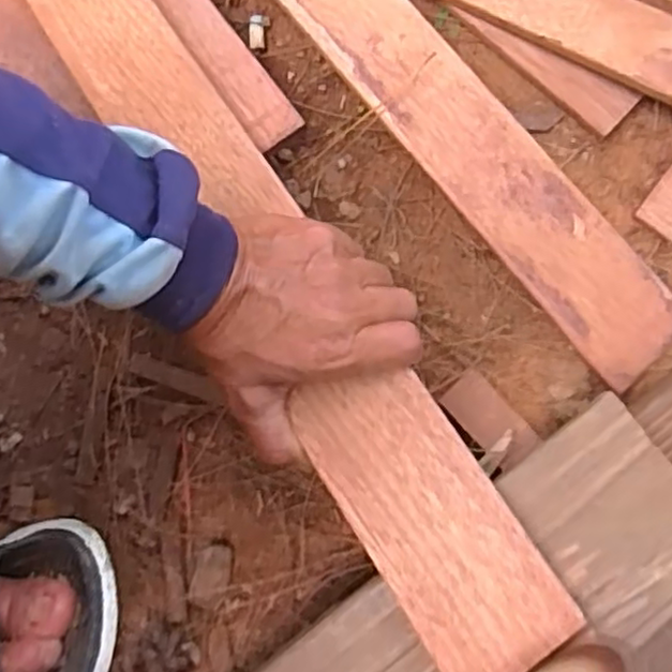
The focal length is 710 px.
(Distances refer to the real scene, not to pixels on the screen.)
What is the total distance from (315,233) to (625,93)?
0.732ft

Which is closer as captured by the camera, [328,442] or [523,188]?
[328,442]

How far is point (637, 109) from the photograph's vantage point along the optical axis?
426 millimetres

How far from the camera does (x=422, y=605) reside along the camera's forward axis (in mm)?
356

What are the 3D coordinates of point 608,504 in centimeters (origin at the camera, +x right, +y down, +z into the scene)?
(13.2, 7.6, 36.0)

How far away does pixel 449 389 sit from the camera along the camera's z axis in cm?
43.1

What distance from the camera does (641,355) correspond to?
40.9 centimetres

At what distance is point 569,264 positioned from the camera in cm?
41.1

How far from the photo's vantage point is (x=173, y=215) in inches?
12.19

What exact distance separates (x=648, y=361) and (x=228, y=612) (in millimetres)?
270

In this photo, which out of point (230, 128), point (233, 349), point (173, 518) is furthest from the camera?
point (173, 518)

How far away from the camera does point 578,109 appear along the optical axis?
42.3cm

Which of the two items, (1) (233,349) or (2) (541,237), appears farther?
(2) (541,237)

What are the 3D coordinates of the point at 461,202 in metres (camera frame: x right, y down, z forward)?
(0.076, -0.083, 0.415)

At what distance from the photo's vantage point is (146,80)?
404mm

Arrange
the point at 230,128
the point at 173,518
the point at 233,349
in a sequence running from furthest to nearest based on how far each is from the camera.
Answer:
the point at 173,518 > the point at 230,128 > the point at 233,349

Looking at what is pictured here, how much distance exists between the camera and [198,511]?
440mm

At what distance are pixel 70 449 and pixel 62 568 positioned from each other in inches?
2.45

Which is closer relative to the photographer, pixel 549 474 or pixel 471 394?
pixel 549 474

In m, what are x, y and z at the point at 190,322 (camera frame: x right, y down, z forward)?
(-0.067, -0.011, 0.342)

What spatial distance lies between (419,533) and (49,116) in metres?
0.25

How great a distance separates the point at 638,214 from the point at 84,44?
0.36 meters

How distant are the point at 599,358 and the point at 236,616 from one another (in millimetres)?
244
